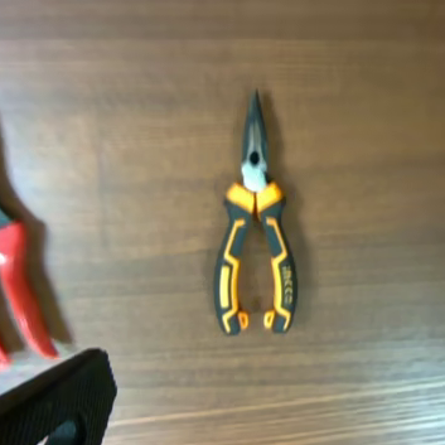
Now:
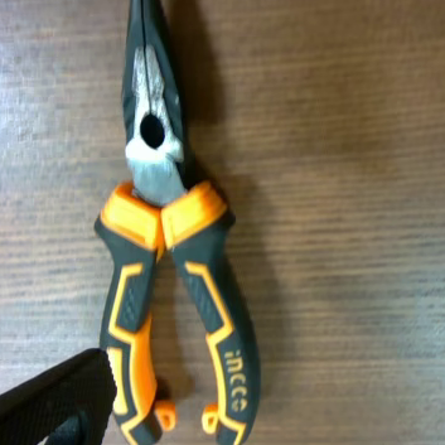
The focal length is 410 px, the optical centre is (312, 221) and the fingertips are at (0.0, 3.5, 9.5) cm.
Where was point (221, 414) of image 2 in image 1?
[277, 306]
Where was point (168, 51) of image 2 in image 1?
[263, 125]
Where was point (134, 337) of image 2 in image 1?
[236, 260]
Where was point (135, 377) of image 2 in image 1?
[233, 285]
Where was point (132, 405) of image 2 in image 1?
[230, 302]
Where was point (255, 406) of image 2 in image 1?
[295, 304]
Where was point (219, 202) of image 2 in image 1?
[281, 191]
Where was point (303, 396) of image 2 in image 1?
[319, 311]
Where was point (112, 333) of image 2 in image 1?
[226, 257]
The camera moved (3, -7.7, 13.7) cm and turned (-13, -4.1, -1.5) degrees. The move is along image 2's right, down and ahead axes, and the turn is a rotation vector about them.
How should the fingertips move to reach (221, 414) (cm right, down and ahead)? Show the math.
In image 1: (277, 306)
Lens distortion: small
Corrected for the turn = (277, 306) rotated by (13, 4.1, 1.5) degrees = (306, 211)
Parallax in y = 211 - 414 = -203 px
Pixels from centre = 211 - 221 = -10 px
Depth = (focal length * move down - pixels from centre * move ahead) / parallax = (410 * (-7.7) - (-10) * 13.7) / (-203) = (-3157 - (-137)) / (-203) = -3020 / (-203) = 14.9 cm
Right of the camera = (x - centre x) * depth / focal length = (221 - 312) * 14.9 / 410 = -3.3 cm
Down from the camera = (y - centre y) * depth / focal length = (414 - 221) * 14.9 / 410 = 7.0 cm
From the fingertips = (right, down, depth) - fingertips = (-3.3, 7.0, 14.9) - (0.0, 3.5, 9.5) = (-3.3, 3.5, 5.4) cm
Would closing now pinch that exact spot? no
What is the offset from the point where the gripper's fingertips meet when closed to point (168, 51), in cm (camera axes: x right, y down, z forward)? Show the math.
In image 1: (263, 125)
Lens distortion: small
Corrected for the turn = (263, 125) rotated by (13, 4.1, 1.5) degrees = (294, 19)
Parallax in x = 294 - 168 = 126 px
Pixels from centre = 294 - 312 = -18 px
Depth = (focal length * move right - pixels from centre * move ahead) / parallax = (410 * 3 - (-18) * 13.7) / 126 = (1230 - (-246.6)) / 126 = 1476.6 / 126 = 11.7 cm
Right of the camera = (x - centre x) * depth / focal length = (168 - 312) * 11.7 / 410 = -4.1 cm
Down from the camera = (y - centre y) * depth / focal length = (51 - 221) * 11.7 / 410 = -4.9 cm
From the fingertips = (right, down, depth) - fingertips = (-4.1, -4.9, 11.7) - (0.0, 3.5, 9.5) = (-4.1, -8.4, 2.2) cm
Would closing now pinch that exact spot? no
